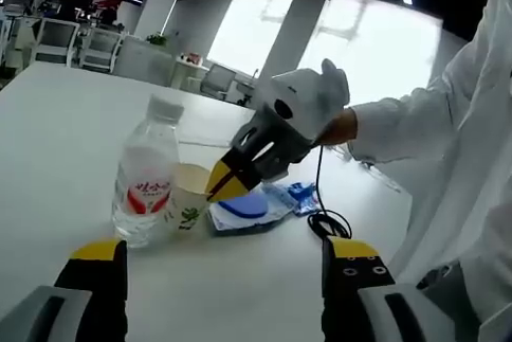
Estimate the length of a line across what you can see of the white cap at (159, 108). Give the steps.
Real size ~ 3.0 cm
Opposite edges: (148, 104), (180, 116)
Size in pixels = sqrt((180 - 148)**2 + (116 - 104)**2) = 34 px
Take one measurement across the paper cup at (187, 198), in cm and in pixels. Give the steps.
Real size ~ 9.2 cm
Opposite edges: (180, 231), (196, 165)
Size in pixels = sqrt((196 - 180)**2 + (231 - 165)**2) = 68 px
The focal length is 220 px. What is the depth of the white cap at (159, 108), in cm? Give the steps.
Distance = focal length * real size / size in pixels = 220 * 3.0 / 34 = 19.4 cm
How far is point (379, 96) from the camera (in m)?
2.108
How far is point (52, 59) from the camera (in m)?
1.719
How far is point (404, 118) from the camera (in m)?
0.238
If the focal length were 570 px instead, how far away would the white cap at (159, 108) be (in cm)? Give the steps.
Distance = focal length * real size / size in pixels = 570 * 3.0 / 34 = 50.3 cm
